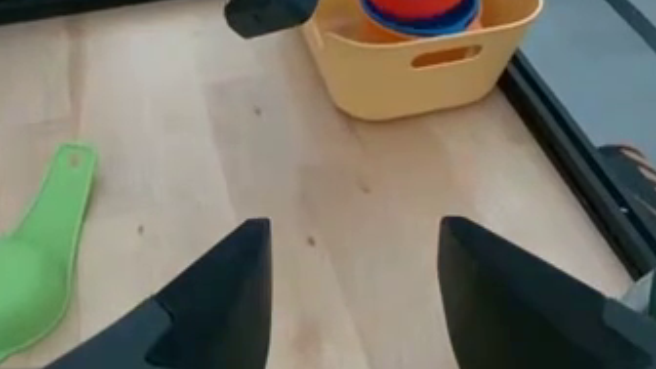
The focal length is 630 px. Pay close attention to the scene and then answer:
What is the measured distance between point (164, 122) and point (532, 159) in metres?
0.243

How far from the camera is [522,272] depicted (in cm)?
8.4

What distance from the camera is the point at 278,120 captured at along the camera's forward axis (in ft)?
1.404

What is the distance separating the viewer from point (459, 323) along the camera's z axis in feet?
0.319

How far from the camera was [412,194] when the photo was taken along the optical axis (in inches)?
15.54

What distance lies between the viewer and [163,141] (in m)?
0.411

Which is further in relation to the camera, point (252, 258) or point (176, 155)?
point (176, 155)

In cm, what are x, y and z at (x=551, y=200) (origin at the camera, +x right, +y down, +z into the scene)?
(13.6, 0.9, 39.6)

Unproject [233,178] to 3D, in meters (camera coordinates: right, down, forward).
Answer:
(-0.060, -0.004, 0.395)

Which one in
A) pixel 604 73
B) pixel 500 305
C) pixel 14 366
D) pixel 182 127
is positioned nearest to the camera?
pixel 500 305

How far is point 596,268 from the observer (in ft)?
1.206

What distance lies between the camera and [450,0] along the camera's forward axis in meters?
0.408

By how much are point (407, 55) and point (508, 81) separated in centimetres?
10.4

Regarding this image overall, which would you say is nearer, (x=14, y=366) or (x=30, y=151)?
(x=14, y=366)

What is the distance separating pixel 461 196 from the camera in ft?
1.298

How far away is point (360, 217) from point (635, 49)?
169.2cm

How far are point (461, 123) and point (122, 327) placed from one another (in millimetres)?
387

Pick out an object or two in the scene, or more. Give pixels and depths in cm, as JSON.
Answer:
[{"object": "green cup", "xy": [16, 276], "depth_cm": 31.2}]
